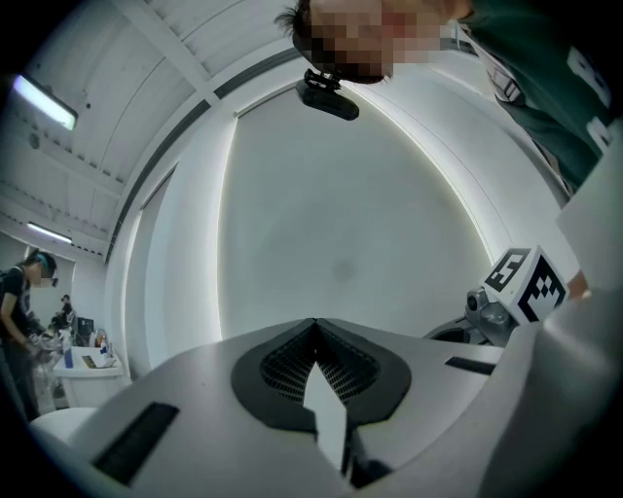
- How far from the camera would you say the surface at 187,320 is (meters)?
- approx. 0.306 meters
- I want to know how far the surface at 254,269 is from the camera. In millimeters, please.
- approx. 392 millimeters
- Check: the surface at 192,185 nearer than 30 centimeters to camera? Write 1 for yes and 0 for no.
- 0
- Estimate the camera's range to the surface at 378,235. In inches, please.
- approx. 12.1 inches
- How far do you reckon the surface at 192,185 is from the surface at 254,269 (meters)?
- approx. 0.427 meters
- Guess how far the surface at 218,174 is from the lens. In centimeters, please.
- approx. 57.1 centimeters
